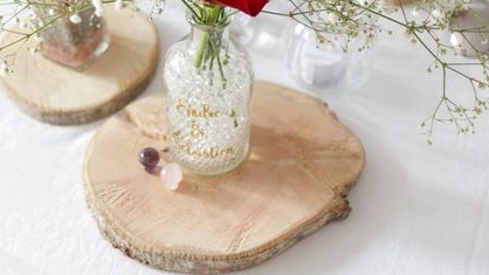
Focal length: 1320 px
1. What's the spatial distance between the tree slice coaster seen at 226,201 and the small mercury glass vase seen at 208,98?
(A) 0.399 m
(B) 0.238 m
(C) 0.142 m
(D) 0.084 m
D
2. What's the spatial distance between the point at 129,157 and the second wooden slice seen at 88,82?
(A) 0.390 m
(B) 0.094 m
(C) 0.191 m
B
3. What's the spatial distance between the point at 36,87 and the point at 415,80?
(A) 0.337 m
(B) 0.731 m
(C) 0.155 m
A
